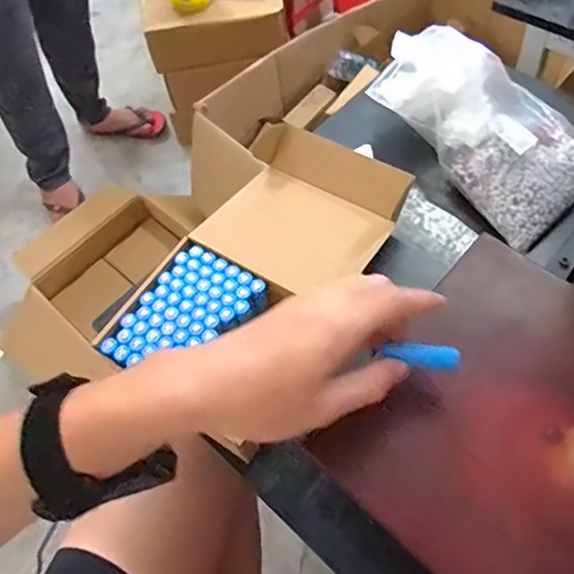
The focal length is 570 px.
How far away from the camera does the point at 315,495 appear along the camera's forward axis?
0.484 metres

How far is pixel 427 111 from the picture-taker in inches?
24.05

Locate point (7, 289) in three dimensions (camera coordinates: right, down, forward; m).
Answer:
(-0.681, 0.002, 1.431)

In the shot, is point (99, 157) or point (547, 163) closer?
point (547, 163)

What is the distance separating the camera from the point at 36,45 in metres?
1.343

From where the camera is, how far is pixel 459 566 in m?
0.330

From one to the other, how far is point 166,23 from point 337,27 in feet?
1.480

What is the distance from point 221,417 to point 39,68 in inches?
53.41

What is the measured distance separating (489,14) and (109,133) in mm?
1098

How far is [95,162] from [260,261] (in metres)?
1.276

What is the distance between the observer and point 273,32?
1408 millimetres

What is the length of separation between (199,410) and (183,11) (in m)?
1.303

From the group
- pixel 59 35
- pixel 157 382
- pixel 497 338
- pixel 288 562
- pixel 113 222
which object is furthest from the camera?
pixel 59 35

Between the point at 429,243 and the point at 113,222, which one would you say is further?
the point at 113,222

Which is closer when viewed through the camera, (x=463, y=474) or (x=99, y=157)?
(x=463, y=474)

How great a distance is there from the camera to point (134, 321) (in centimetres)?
52.1

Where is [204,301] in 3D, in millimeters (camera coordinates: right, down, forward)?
(-73, 12, 518)

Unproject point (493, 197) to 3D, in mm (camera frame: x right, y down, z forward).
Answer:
(214, -94, 574)

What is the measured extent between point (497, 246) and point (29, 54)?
4.319 feet

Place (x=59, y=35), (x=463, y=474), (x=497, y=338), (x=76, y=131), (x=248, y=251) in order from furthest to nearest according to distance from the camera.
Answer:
1. (x=76, y=131)
2. (x=59, y=35)
3. (x=248, y=251)
4. (x=497, y=338)
5. (x=463, y=474)

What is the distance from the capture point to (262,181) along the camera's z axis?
610 millimetres

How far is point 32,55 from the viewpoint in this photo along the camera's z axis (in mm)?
1349

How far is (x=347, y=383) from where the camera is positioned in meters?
0.328
